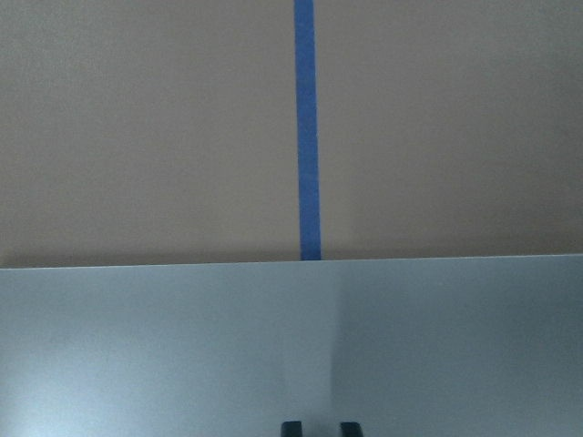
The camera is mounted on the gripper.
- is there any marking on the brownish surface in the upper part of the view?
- yes, a single straight stripe runs down the middle of it to the edge of the pale panel.
- Is the spot at pixel (526,264) at less than 10 centimetres from the camera?
- no
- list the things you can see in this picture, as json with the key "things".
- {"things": ["brownish-grey surface", "straight stripe", "smooth pale grey panel", "two small dark tips at the bottom edge"]}
- What's the distance to the spot at pixel (97,106) from the camera position (centimeters)? Reply in plain English.
- Maybe 21.4 centimetres.
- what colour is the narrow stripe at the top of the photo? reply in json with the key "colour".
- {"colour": "blue"}
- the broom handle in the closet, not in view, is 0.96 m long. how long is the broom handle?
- the broom handle is 0.96 m long.
- Tell me if the spot seen at (183,345) is beyond 10 centimetres from the camera.
- yes
- How far apart, point to point, are the spot at pixel (303,324) and the spot seen at (183,345) (centimeters)? Reply in plain English.
- Best guess: 5.6 centimetres.
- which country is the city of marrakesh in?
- morocco
